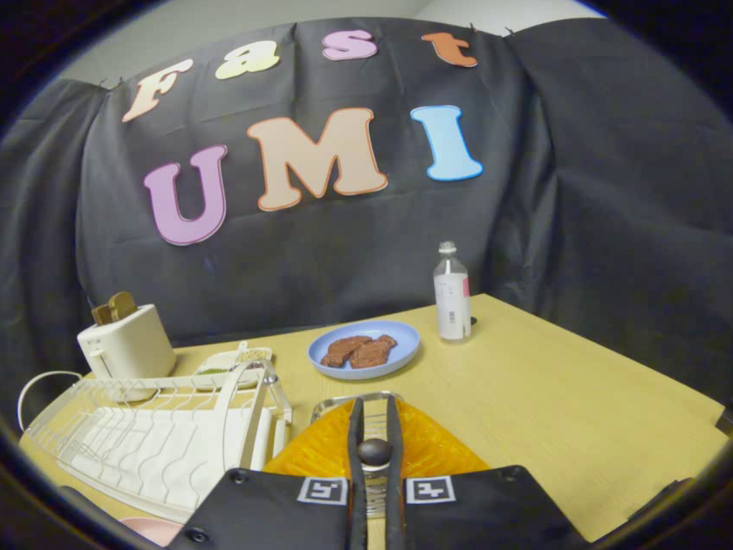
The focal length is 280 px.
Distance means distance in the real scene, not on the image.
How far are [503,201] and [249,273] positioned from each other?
760 mm

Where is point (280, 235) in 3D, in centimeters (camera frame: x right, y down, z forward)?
(-22.7, -12.0, 71.5)

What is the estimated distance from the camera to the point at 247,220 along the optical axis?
69.7 cm

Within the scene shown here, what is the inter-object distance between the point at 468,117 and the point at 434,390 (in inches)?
34.66

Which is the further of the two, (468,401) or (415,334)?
(415,334)

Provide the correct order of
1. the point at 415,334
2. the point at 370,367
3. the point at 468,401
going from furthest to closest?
the point at 415,334 → the point at 370,367 → the point at 468,401

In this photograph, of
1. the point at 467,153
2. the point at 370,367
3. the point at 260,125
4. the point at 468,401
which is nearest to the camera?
the point at 468,401

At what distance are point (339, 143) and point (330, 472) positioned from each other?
80.4 cm

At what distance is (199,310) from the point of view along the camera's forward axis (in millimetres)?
708

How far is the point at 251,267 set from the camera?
28.15 inches

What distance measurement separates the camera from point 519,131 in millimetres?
709

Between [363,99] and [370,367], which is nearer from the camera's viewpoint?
[370,367]

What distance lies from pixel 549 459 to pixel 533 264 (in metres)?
0.74

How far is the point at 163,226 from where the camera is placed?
65.5cm

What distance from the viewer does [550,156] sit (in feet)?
2.43

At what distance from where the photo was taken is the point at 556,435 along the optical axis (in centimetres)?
18.6

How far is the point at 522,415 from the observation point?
23.9cm

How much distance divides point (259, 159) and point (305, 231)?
27.8cm

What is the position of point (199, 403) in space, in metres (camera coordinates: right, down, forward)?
(-0.257, 0.215, 0.327)

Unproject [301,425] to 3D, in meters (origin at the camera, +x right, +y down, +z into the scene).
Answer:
(-0.082, 0.205, 0.286)

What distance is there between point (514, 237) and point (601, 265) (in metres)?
0.32

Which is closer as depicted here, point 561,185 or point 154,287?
point 154,287

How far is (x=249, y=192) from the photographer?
68.7cm
